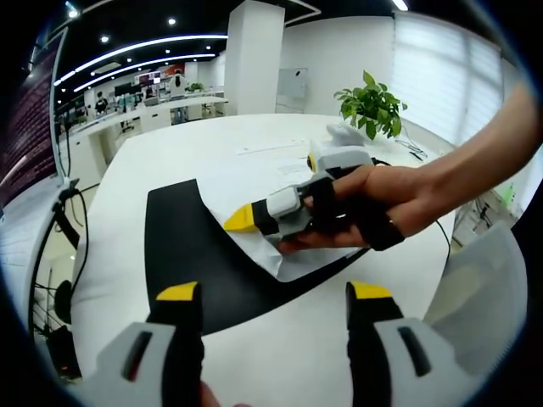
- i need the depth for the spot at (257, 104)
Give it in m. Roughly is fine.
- roughly 2.7 m
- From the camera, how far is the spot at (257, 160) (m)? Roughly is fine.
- roughly 0.5 m
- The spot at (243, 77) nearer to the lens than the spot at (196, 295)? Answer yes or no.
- no
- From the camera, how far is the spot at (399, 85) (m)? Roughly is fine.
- roughly 1.5 m
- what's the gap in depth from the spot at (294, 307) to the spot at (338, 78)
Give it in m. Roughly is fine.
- roughly 2.0 m
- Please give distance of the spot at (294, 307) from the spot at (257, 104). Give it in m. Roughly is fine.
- roughly 3.1 m
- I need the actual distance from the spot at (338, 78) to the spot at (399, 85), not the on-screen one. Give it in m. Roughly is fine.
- roughly 1.0 m
